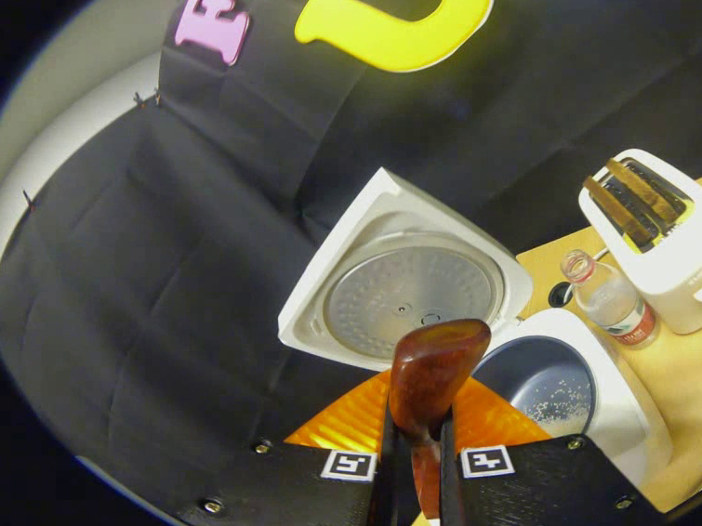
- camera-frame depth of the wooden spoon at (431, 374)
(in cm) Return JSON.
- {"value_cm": 8.1}
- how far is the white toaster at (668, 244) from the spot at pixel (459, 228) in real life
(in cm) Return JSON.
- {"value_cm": 20.9}
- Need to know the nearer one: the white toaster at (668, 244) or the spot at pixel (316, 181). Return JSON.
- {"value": "white toaster at (668, 244)"}
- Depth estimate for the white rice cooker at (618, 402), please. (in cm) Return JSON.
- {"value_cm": 13.7}
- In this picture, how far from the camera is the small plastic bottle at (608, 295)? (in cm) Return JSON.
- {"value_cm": 20.5}
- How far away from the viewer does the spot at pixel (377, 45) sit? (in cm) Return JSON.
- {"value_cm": 37.6}
